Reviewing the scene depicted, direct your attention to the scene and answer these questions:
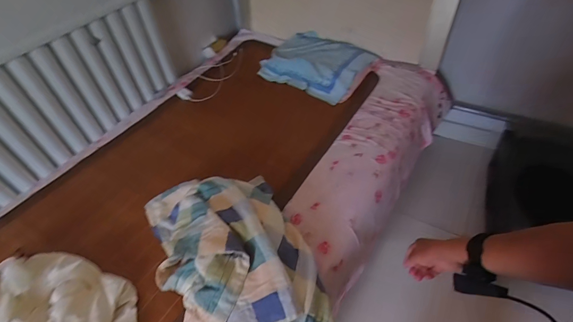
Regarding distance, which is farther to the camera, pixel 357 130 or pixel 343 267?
pixel 357 130

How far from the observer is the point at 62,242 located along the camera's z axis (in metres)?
1.062

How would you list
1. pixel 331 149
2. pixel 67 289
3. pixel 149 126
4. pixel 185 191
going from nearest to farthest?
pixel 67 289
pixel 185 191
pixel 331 149
pixel 149 126

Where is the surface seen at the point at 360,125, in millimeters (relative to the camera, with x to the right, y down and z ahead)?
(316, -150, 1343)

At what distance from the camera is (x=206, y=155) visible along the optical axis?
1421mm

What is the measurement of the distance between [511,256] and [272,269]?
53.8cm

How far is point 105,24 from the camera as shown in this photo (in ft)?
4.373

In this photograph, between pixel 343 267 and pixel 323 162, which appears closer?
pixel 343 267

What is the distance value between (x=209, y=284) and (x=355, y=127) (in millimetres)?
858

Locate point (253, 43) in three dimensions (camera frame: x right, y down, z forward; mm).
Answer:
(-197, -696, 1873)

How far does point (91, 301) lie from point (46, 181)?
27.04 inches

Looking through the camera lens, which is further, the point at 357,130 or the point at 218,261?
the point at 357,130

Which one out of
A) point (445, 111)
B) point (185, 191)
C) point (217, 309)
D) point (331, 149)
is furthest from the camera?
point (445, 111)

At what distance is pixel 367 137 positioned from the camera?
50.06 inches

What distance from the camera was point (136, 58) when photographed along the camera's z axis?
149.3 centimetres

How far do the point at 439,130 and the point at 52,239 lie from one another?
5.805 ft

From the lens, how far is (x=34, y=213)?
114.0 cm

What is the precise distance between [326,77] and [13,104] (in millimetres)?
1262

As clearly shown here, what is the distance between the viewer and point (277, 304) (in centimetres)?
78.7

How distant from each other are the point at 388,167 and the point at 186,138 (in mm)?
870

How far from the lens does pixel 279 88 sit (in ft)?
5.307

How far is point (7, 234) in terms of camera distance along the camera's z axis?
1068 mm

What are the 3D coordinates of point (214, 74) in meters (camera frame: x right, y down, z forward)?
(-0.384, -0.461, 1.684)
